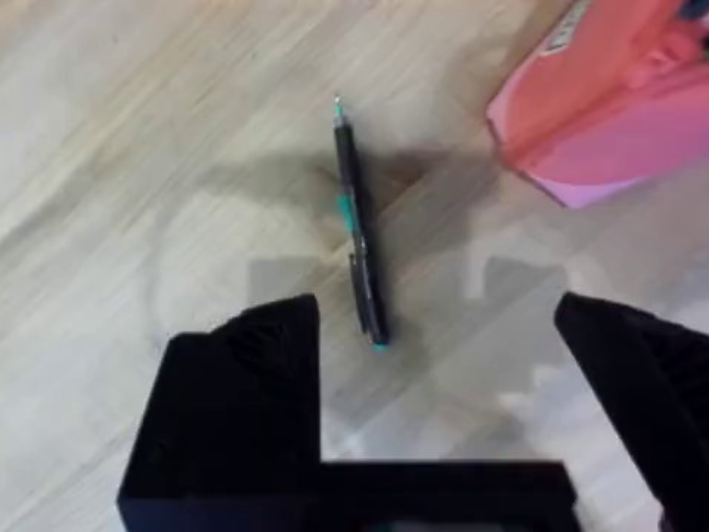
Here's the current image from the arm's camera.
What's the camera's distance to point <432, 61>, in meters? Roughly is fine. 0.31 m.
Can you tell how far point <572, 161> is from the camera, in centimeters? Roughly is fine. 27 cm.
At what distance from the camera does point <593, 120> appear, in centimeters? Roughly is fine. 24 cm.
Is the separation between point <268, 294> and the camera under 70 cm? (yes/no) Yes.
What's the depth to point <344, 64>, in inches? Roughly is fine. 12 in.
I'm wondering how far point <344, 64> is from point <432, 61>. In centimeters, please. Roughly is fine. 5 cm.
